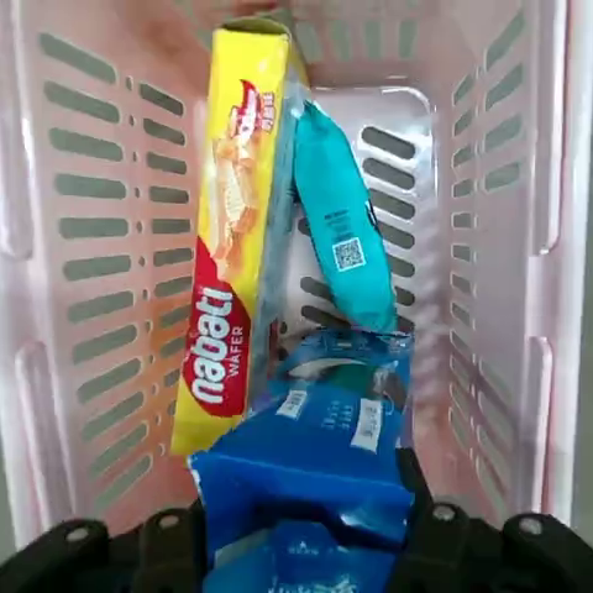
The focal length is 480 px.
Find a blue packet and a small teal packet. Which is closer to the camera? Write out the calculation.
Blue packet: pixel (315, 475), depth ≈ 12.1 cm
Small teal packet: pixel (340, 236), depth ≈ 25.4 cm
Compare the depths: 12.1 < 25.4
Answer: blue packet
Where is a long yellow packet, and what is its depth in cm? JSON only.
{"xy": [237, 273], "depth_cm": 21.1}
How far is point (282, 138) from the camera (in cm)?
21.4
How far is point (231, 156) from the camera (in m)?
0.203
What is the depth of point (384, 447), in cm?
14.0
